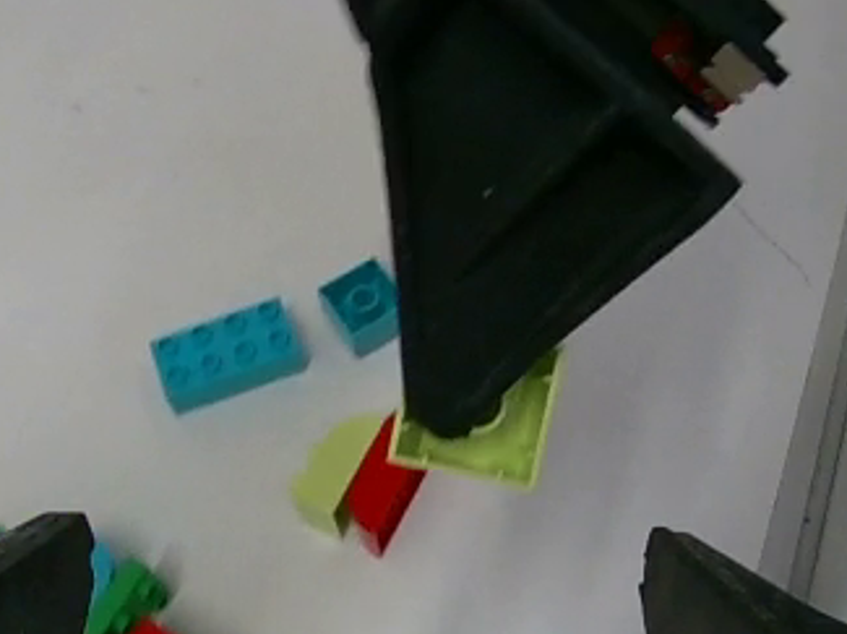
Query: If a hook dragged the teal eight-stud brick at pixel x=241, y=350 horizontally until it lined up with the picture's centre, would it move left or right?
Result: right
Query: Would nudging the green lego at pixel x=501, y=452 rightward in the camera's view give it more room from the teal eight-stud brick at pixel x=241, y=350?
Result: yes
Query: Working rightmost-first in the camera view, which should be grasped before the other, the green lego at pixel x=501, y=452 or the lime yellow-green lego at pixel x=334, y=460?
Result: the green lego
